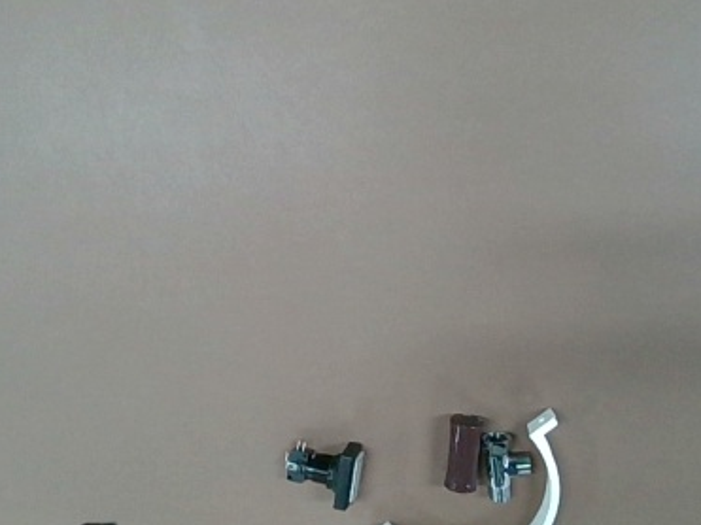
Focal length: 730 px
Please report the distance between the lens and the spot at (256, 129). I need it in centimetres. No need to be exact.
About 60 centimetres.
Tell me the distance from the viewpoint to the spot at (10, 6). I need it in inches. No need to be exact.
About 24 inches.
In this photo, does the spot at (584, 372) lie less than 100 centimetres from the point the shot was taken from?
Yes.
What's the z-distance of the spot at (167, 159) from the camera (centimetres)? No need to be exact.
About 61 centimetres.
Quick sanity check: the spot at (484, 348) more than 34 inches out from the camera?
No.
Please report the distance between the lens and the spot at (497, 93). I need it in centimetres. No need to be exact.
About 59 centimetres.
